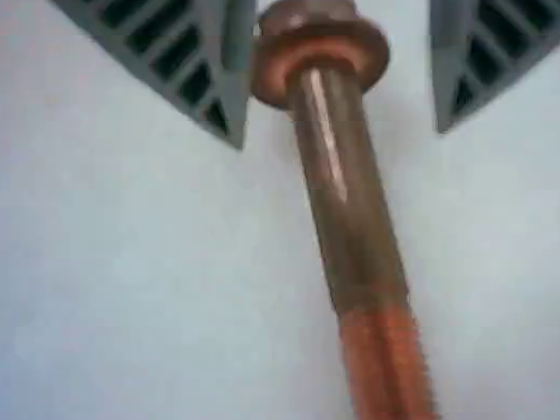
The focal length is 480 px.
Estimate the real-world distance between pixel (151, 177) and pixel (97, 243). Give it in cm. Just the number. Answer: 2.9
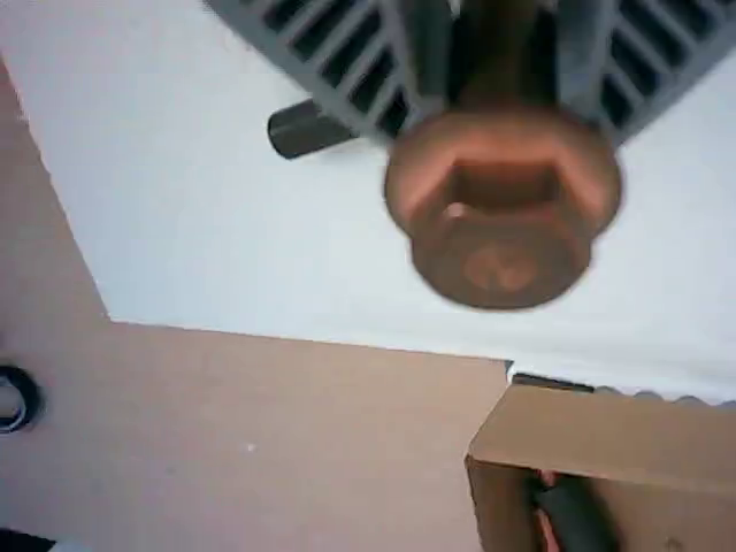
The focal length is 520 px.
Estimate the real-world distance between pixel (342, 431) and pixel (7, 501). Give it in cm. Just the number. Answer: 16.6
